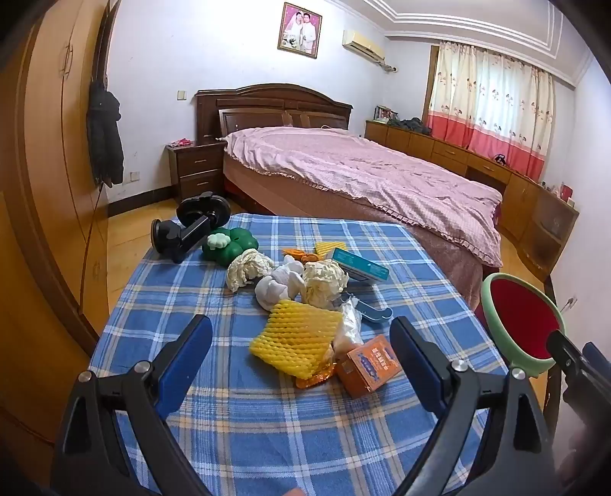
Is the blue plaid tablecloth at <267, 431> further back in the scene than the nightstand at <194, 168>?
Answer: No
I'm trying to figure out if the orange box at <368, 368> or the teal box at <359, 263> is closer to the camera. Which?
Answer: orange box
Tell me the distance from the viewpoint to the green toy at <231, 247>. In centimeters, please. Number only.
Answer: 36.4
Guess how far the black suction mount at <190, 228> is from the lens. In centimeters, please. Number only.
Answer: 37.1
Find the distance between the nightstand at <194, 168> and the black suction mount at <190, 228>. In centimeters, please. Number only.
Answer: 155.1
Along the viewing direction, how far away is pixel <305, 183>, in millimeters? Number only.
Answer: 1171
